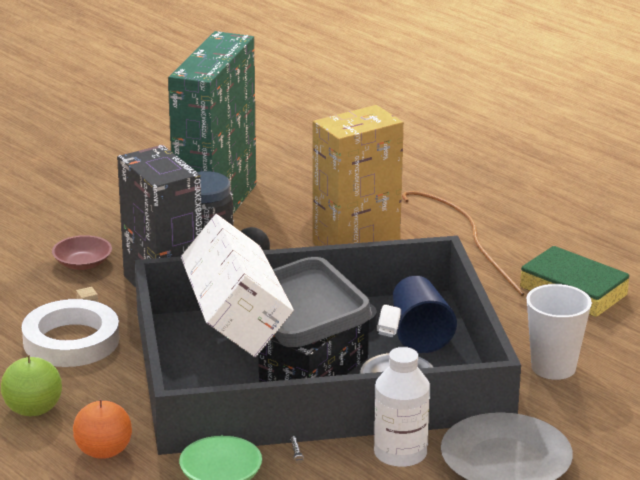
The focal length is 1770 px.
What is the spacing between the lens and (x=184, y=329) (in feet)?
7.00

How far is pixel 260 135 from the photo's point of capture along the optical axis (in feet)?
8.59

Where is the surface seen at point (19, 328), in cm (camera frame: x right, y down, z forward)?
(-36.3, 10.7, 213.9)

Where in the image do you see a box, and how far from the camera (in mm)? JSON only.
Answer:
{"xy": [357, 177], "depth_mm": 2240}

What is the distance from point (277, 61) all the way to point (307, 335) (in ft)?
3.23

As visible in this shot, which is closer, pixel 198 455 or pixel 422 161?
pixel 198 455

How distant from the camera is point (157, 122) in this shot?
265.7 cm

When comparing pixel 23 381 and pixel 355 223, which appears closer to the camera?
pixel 23 381

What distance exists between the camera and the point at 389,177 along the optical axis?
7.443 ft

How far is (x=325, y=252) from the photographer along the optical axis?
2.16 metres

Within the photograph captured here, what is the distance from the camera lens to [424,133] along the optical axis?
2.63 metres

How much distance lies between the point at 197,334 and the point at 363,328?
211mm

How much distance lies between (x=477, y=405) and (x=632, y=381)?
210 mm

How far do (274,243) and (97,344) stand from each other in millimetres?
350

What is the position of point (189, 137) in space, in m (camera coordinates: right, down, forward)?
(-0.168, -0.132, 2.278)

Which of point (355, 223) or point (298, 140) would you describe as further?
point (298, 140)

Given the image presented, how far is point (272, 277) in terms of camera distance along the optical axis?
1999 mm

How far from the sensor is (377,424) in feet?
6.20
